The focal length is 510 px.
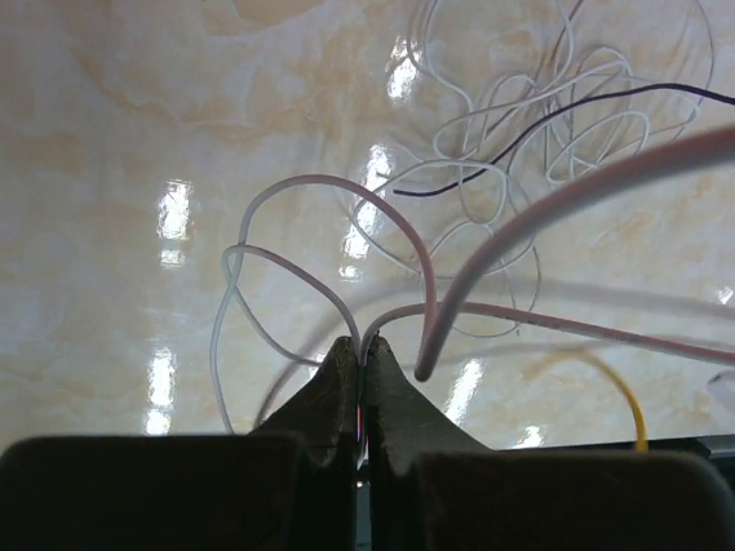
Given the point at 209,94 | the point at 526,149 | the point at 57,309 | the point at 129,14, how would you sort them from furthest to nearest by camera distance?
1. the point at 526,149
2. the point at 57,309
3. the point at 209,94
4. the point at 129,14

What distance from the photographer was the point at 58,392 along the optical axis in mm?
228

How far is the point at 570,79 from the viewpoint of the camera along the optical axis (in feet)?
0.757

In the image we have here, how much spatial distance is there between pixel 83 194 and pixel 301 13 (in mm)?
106

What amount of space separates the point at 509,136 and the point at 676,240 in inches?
5.84

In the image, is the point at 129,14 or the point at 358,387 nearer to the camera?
the point at 358,387

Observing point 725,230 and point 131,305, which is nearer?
point 131,305

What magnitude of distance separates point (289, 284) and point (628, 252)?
201 millimetres

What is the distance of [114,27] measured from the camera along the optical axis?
0.167 meters

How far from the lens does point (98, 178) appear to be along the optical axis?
189 mm

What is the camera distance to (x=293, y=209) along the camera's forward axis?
0.220 m

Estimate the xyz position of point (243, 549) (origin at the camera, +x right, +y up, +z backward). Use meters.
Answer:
(-0.007, -0.016, -0.030)

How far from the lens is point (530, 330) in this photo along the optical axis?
1.006 feet

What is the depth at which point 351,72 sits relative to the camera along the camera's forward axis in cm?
19.9

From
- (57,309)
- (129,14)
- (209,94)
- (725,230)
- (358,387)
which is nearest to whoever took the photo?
(358,387)

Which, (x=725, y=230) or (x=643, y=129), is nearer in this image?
(x=643, y=129)

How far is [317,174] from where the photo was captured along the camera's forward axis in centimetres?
21.5

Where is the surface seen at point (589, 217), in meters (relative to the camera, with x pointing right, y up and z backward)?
(0.121, 0.032, -0.276)

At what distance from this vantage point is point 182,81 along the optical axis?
182 mm

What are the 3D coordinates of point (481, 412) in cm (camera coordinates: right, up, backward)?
(7.5, -9.0, -33.1)

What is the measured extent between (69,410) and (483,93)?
0.787 ft

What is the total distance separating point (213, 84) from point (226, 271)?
0.259ft
